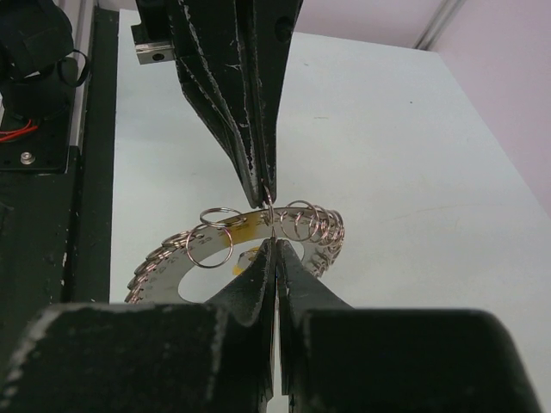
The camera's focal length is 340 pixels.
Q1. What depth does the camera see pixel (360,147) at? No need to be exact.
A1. 56 centimeters

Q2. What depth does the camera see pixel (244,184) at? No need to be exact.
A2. 18 centimeters

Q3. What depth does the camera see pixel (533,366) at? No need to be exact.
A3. 43 centimeters

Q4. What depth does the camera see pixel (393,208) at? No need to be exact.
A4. 51 centimeters

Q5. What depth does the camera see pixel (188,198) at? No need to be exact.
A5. 42 centimeters

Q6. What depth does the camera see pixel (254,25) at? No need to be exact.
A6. 14 centimeters

